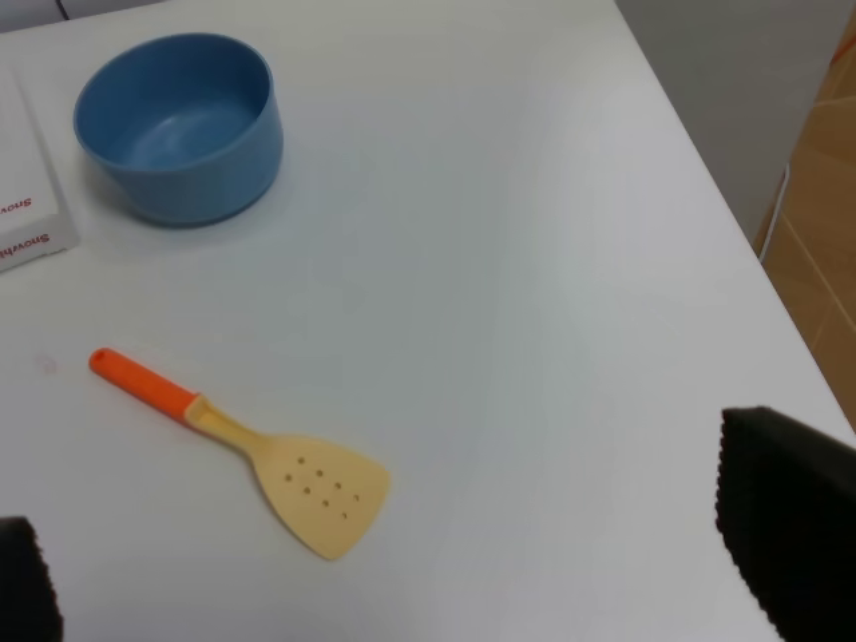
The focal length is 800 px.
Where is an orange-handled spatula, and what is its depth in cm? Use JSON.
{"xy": [248, 451], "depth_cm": 37.5}
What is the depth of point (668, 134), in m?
0.502
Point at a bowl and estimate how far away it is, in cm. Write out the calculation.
Position in the image: (181, 127)
Edges: (160, 37), (197, 225)
Apparent size = √((197 − 160)² + (225 − 37)²) = 192 px
Actual size ≈ 12.1 cm
Depth = focal length × actual size / apparent size = 800 × 12.1 / 192 = 50.4 cm
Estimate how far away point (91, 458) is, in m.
0.391
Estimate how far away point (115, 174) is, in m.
0.440
